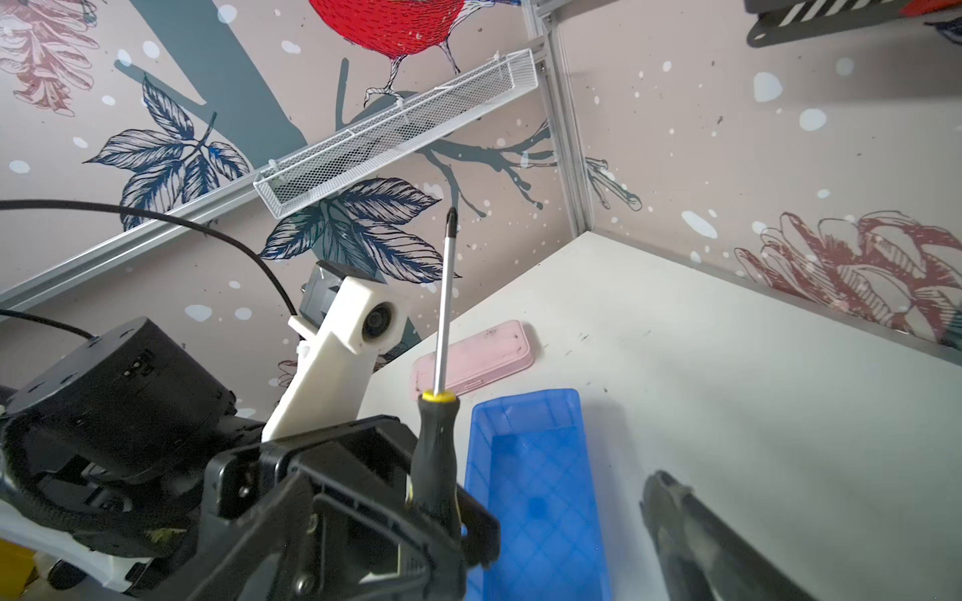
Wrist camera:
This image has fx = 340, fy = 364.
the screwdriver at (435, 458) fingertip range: 0.05 metres
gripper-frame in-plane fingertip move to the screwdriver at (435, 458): left: 0.02 metres; down: 0.03 metres
